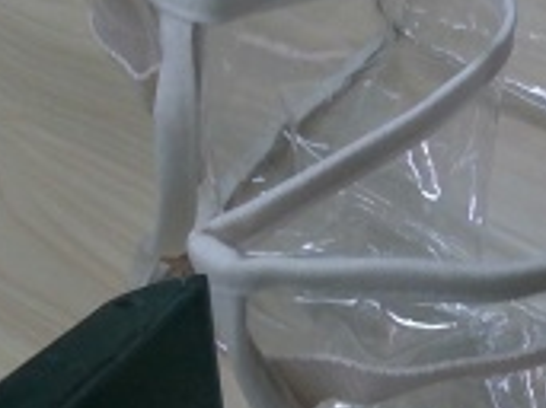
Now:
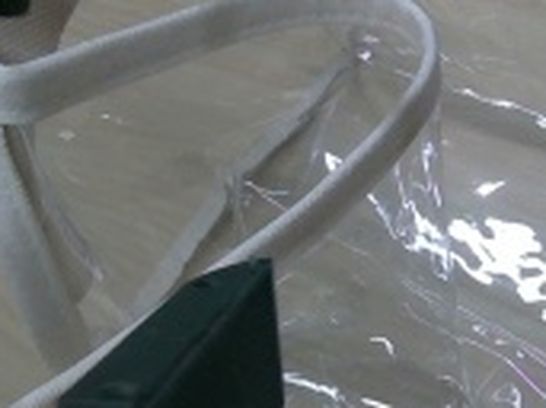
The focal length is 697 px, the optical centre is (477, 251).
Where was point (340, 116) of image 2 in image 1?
[378, 86]
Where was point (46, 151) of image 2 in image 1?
[97, 87]
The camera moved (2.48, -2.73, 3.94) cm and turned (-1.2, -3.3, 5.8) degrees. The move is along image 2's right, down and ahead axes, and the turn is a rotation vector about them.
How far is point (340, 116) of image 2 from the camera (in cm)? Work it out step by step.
In image 1: (378, 86)
Lens distortion: small
With the camera's turn undone = (378, 86) rotated by (1.2, 3.3, -5.8) degrees = (401, 81)
Disparity in x = 401 − 340 = 61 px
Pixels from centre = 401 − 477 = -76 px
Depth = (focal length × move right − pixels from centre × move ahead) ÷ disparity = (697 × 2.48 − (-76) × 3.94) ÷ 61 = (1728.56 − (-299.44)) ÷ 61 = 2028 ÷ 61 = 33.2 cm
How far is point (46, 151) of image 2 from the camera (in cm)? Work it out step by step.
In image 1: (97, 87)
Lens distortion: small
With the camera's turn undone = (97, 87) rotated by (1.2, 3.3, -5.8) degrees = (131, 113)
Disparity in x = 131 − 46 = 85 px
Pixels from centre = 131 − 477 = -346 px
Depth = (focal length × move right − pixels from centre × move ahead) ÷ disparity = (697 × 2.48 − (-346) × 3.94) ÷ 85 = (1728.56 − (-1363.24)) ÷ 85 = 3091.8 ÷ 85 = 36.4 cm
